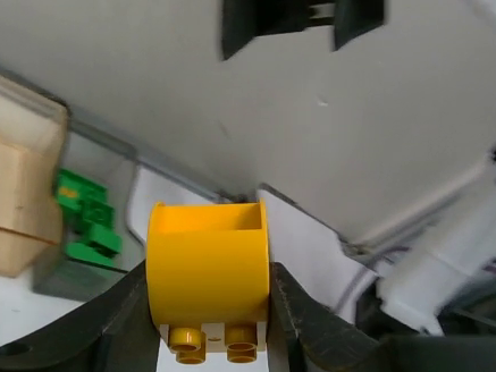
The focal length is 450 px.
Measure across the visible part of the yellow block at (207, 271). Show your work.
Actual span ≈ 4.3 cm
Opposite edges: (207, 205), (207, 351)
Span in the image = 351 - 205 = 146 px
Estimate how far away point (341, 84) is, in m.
0.63
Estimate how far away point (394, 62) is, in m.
0.61
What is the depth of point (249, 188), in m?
0.78
